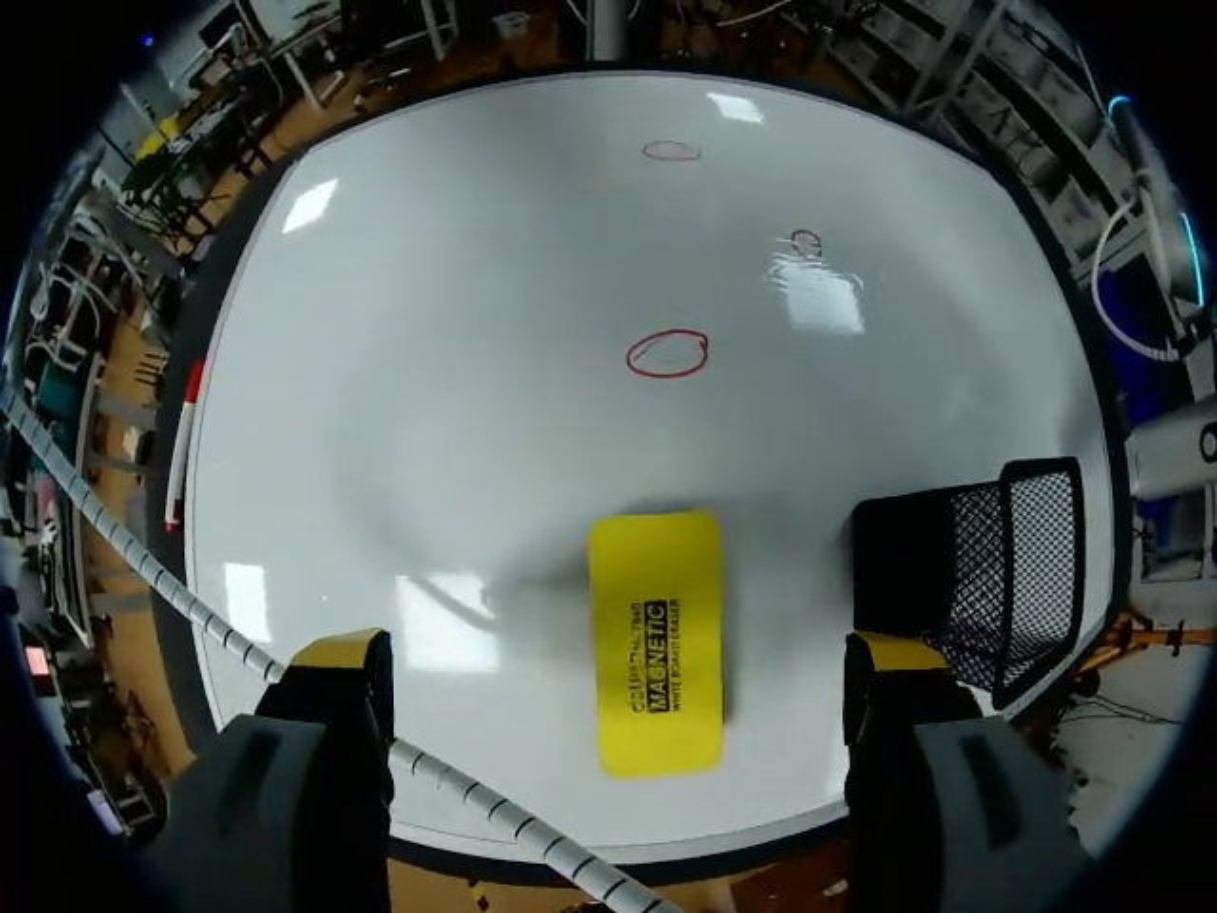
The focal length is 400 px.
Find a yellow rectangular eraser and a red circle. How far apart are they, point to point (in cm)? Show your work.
Yellow rectangular eraser: at (656, 562), depth ≈ 14.3 cm
Red circle: at (643, 343), depth ≈ 18.5 cm
Difference in the image plane ≈ 9.3 cm
Depth difference = 18.5 − 14.3 = 4.2 cm
Distance = √(difference in the image plane² + depth difference²) = √(9.3² + 4.2²) = 10.2 cm
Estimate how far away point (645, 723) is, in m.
0.132
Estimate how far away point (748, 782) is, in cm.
14.7
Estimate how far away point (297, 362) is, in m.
0.184
